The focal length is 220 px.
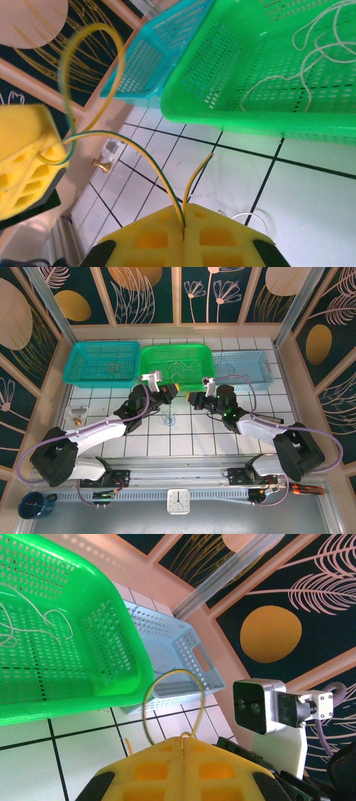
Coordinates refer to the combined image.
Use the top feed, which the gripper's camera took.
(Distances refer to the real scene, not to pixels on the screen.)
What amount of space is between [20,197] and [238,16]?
38.6 centimetres

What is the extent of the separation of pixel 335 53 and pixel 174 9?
0.377 metres

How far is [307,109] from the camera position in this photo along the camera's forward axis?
25.0 centimetres

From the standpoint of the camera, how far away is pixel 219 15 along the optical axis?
0.357 m

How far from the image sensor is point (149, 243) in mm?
72

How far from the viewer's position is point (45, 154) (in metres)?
0.093

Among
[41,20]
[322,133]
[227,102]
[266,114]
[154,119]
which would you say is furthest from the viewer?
[41,20]

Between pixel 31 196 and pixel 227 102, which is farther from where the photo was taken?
pixel 227 102

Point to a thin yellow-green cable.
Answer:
[105,133]

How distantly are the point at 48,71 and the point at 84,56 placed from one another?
0.112 metres

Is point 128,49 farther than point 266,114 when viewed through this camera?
Yes

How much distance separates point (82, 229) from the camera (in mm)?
521

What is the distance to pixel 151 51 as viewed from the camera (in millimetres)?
664

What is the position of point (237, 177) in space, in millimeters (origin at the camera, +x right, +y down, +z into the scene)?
(77, 53, 281)

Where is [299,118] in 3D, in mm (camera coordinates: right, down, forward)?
(83, -12, 148)

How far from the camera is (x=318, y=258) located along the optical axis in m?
0.183

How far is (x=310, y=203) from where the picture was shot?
0.679 ft
